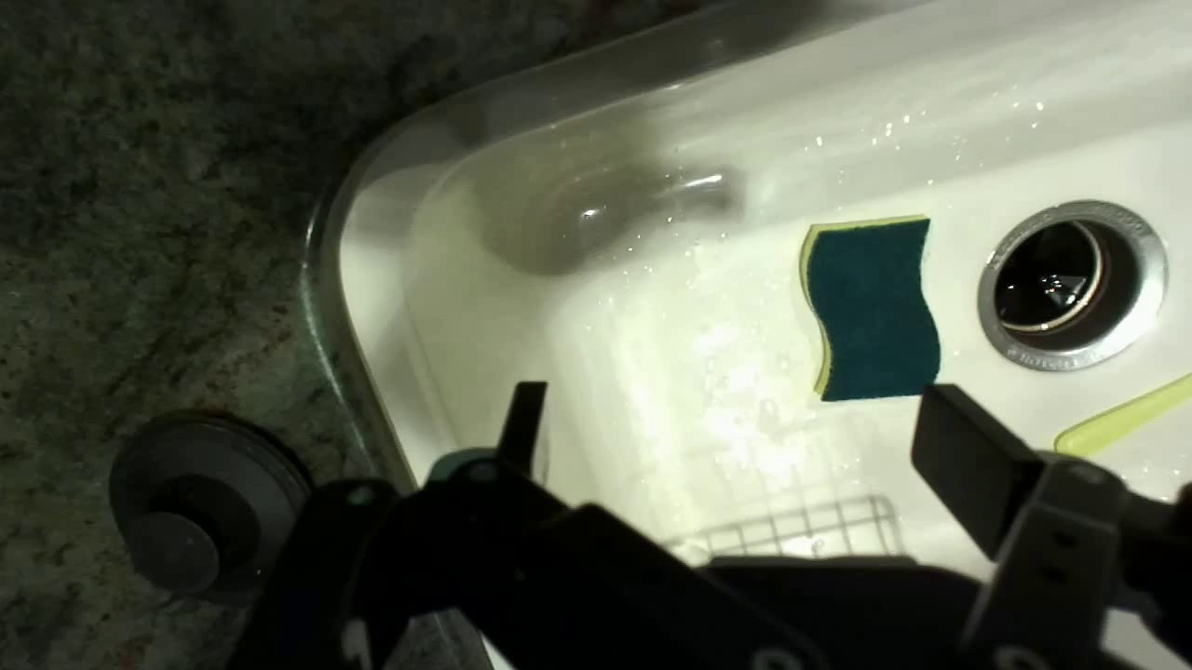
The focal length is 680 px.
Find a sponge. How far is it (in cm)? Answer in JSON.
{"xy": [874, 313], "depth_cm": 44.6}
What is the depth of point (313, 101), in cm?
22.3
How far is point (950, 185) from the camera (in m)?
0.418
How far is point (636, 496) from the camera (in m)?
0.495
